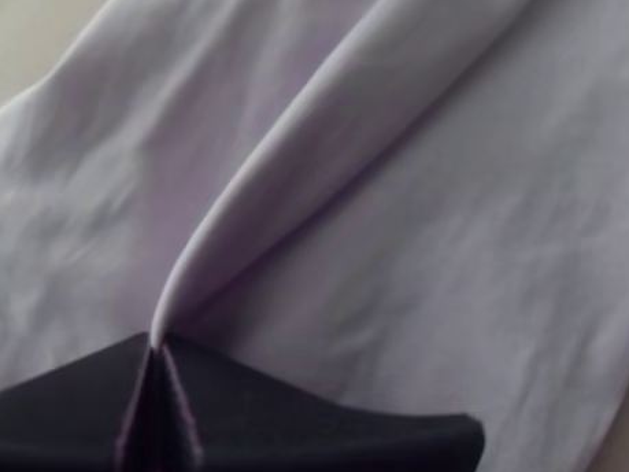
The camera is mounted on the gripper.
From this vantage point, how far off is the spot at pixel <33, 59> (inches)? about 6.2 inches
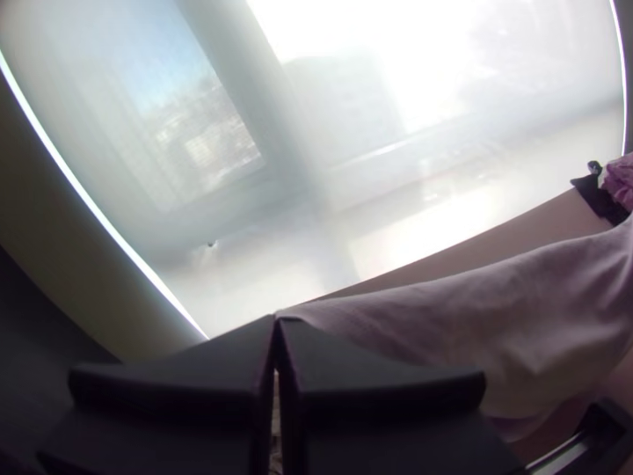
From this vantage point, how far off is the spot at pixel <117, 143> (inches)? about 24.1 inches
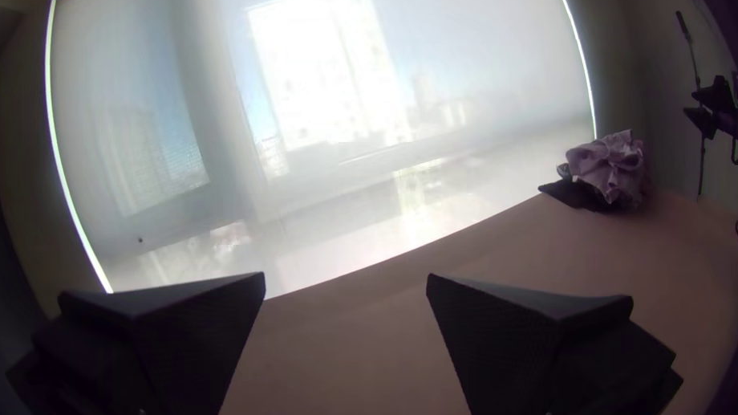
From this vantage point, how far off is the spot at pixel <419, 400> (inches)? about 9.8 inches
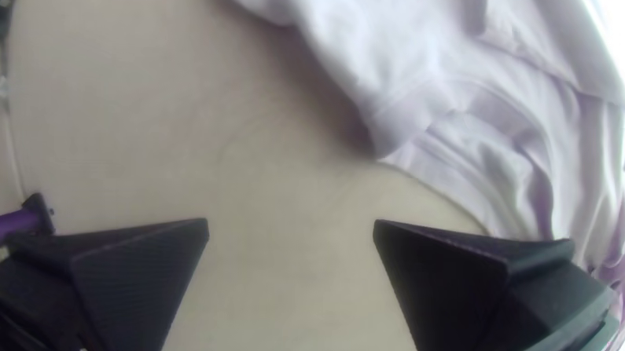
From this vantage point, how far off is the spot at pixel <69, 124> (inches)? about 5.8 inches
